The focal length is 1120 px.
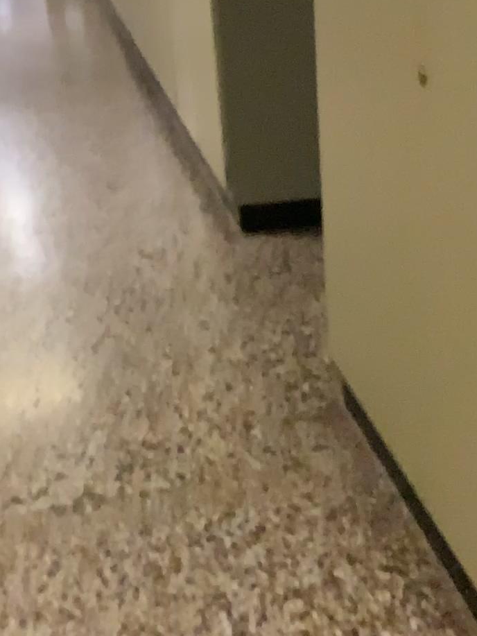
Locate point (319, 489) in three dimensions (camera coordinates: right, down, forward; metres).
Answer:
(0.18, 0.38, 2.46)

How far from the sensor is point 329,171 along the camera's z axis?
2.21 meters

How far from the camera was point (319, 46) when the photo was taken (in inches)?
83.6

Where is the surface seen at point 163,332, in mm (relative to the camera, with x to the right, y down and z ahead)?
(-219, 44, 3266)

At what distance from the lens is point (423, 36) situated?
1.79m

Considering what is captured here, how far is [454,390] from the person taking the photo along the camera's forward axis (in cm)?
186

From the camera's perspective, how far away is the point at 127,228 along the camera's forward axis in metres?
4.11

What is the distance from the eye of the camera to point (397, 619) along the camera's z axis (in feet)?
6.72

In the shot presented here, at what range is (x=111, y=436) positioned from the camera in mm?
2746

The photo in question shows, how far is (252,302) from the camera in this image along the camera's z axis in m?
3.43

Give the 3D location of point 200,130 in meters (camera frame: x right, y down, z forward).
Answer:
(-0.14, -0.70, 4.19)

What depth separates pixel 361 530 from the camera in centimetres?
231
